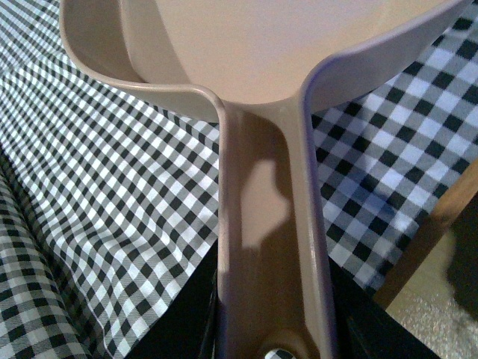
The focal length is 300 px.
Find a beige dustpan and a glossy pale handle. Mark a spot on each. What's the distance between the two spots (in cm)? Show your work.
Beige dustpan: at (249, 65), depth ≈ 18.6 cm
Glossy pale handle: at (276, 304), depth ≈ 8.6 cm
Gap in the image plane ≈ 10.9 cm
Depth gap = 18.6 − 8.6 = 10.0 cm
Straight-line distance = √(gap in the image plane² + depth gap²) = √(10.9² + 10.0²) = 14.8 cm
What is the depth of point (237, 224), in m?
0.09
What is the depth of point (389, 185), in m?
0.20
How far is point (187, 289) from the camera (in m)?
0.07
